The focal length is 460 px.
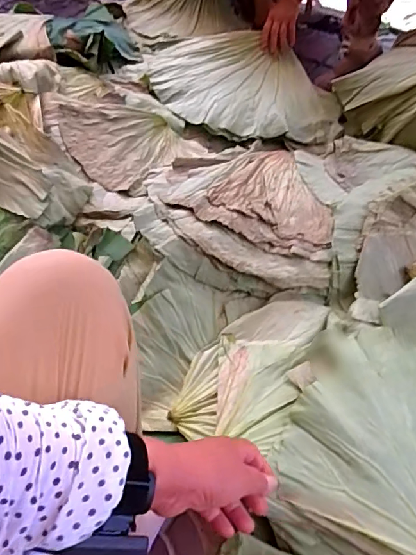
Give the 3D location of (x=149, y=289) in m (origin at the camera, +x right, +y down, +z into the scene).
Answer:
(-0.110, 0.024, 0.856)

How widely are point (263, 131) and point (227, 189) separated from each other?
1.089 feet

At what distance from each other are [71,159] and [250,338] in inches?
23.59

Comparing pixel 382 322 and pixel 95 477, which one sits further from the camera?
pixel 382 322

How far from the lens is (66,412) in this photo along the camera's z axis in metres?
0.36

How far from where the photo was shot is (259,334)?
2.743 ft

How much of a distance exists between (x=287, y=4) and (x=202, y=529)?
55.20 inches

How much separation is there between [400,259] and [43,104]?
88.5 cm

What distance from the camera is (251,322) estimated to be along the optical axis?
854 millimetres

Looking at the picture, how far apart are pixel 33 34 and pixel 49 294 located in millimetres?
1224

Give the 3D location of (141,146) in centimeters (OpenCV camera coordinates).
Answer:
(-16.8, -32.6, 115.3)

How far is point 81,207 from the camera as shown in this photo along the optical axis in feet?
3.37

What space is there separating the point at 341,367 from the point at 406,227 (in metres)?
0.34

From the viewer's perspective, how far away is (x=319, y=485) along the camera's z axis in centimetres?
61.8

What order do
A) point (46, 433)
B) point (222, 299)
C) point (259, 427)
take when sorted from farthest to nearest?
point (222, 299) → point (259, 427) → point (46, 433)

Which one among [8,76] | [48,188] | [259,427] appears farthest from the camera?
[8,76]

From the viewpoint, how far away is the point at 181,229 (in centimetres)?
90.1

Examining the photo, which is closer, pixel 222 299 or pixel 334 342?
pixel 334 342

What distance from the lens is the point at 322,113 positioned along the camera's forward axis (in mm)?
1308

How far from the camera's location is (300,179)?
1.01 m

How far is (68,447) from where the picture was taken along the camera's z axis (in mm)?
329

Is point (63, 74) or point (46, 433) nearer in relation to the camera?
point (46, 433)

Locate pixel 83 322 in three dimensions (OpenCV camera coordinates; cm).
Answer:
(-11.9, 4.3, 43.5)
